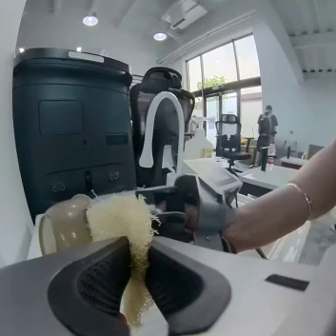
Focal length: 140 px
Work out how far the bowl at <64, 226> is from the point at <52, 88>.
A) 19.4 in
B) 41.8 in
A)
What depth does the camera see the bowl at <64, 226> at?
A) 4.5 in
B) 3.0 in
A)
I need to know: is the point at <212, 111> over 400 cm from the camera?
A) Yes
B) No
A)
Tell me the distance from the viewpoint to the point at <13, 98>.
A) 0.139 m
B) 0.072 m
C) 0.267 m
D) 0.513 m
C)
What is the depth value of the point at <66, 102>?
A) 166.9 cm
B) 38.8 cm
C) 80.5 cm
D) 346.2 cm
B)
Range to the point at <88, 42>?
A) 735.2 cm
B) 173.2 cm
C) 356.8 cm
C)
